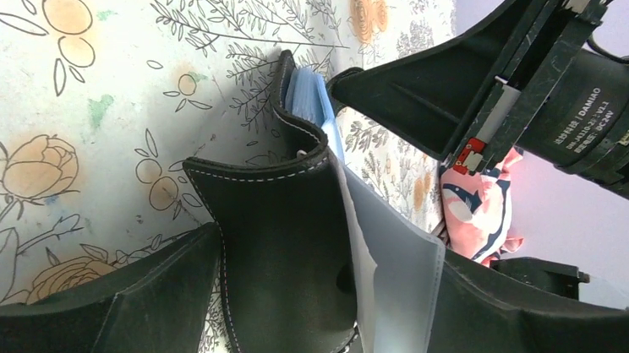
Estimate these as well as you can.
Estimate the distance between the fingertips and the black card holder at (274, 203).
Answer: Approximately 3.7 cm.
